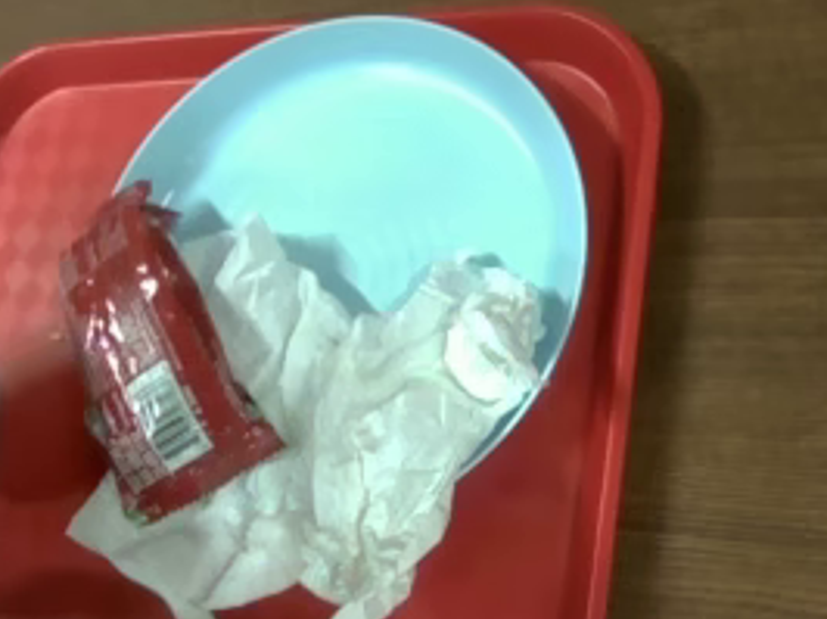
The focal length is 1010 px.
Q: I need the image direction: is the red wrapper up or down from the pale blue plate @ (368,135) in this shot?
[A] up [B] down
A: B
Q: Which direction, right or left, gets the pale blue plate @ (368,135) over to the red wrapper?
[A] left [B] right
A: A
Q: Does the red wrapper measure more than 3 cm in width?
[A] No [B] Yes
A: B
